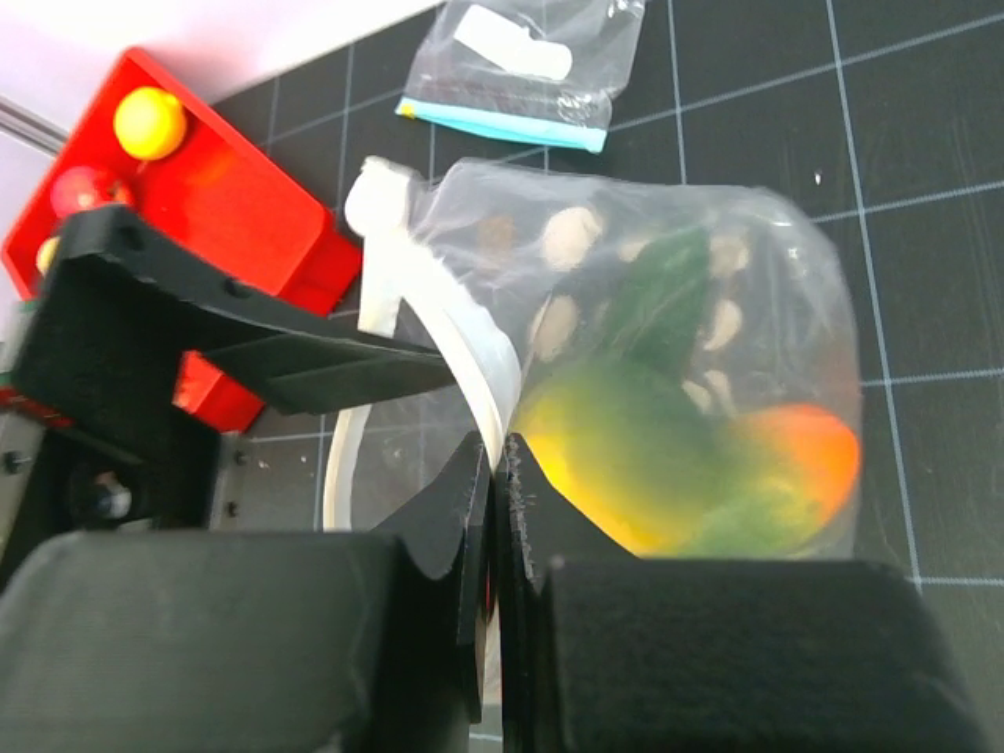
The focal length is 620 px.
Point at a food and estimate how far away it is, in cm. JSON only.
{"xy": [151, 113], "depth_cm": 66.8}
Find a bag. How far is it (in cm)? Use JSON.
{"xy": [531, 71], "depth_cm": 48.9}
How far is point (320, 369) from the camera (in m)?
0.21
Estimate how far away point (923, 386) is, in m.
0.34
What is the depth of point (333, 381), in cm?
21.9
